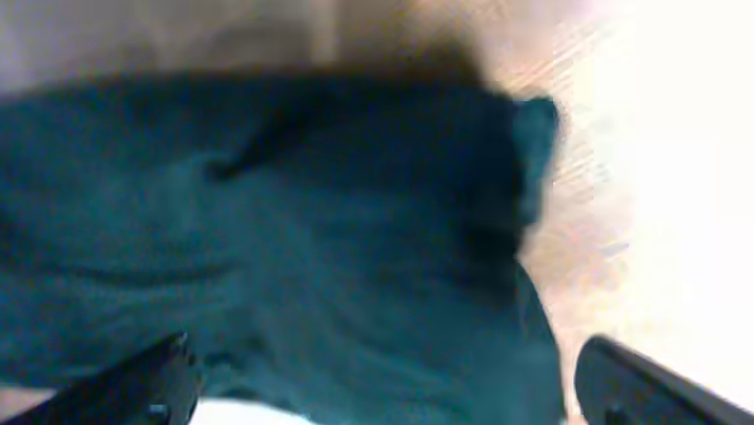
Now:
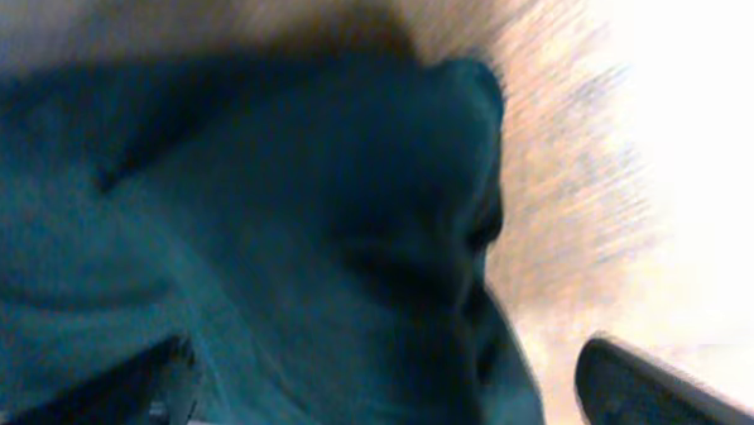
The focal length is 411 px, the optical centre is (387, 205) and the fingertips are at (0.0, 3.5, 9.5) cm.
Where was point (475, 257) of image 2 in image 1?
[519, 240]
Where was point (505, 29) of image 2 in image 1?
[556, 71]
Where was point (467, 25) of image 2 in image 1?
[528, 66]
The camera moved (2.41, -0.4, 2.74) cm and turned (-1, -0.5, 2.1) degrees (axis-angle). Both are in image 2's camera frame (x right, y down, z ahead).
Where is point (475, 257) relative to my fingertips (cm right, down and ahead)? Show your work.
Same point in image 1: (519, 240)
Lens distortion: small
Corrected for the turn = (519, 240) rotated by (1, 0.5, -2.1) degrees = (524, 228)
Parallax in x = 524 − 475 = 49 px
Pixels from centre = 524 − 387 = 137 px
Depth = (focal length × move right − pixels from centre × move ahead) ÷ parallax = (411 × 2.41 − 137 × 2.74) ÷ 49 = (990.51 − 375.38) ÷ 49 = 615.13 ÷ 49 = 12.6 cm
Right of the camera = (x − centre x) × depth ÷ focal length = (475 − 387) × 12.6 ÷ 411 = 2.7 cm
Down from the camera = (y − centre y) × depth ÷ focal length = (257 − 205) × 12.6 ÷ 411 = 1.6 cm
From the fingertips = (right, down, depth) − fingertips = (2.7, 1.6, 12.6) − (0.0, 3.5, 9.5) = (2.7, -1.9, 3.1) cm
Would closing now pinch that exact spot? no
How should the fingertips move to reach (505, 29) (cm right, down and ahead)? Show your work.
Same point in image 1: (556, 71)
Lens distortion: small
Corrected for the turn = (556, 71) rotated by (1, 0.5, -2.1) degrees = (556, 56)
Parallax in x = 556 − 505 = 51 px
Pixels from centre = 556 − 387 = 169 px
Depth = (focal length × move right − pixels from centre × move ahead) ÷ parallax = (411 × 2.41 − 169 × 2.74) ÷ 51 = (990.51 − 463.06) ÷ 51 = 527.45 ÷ 51 = 10.3 cm
Right of the camera = (x − centre x) × depth ÷ focal length = (505 − 387) × 10.3 ÷ 411 = 3.0 cm
Down from the camera = (y − centre y) × depth ÷ focal length = (29 − 205) × 10.3 ÷ 411 = -4.4 cm
From the fingertips = (right, down, depth) − fingertips = (3.0, -4.4, 10.3) − (0.0, 3.5, 9.5) = (3.0, -7.9, 0.8) cm
Would closing now pinch that exact spot? no
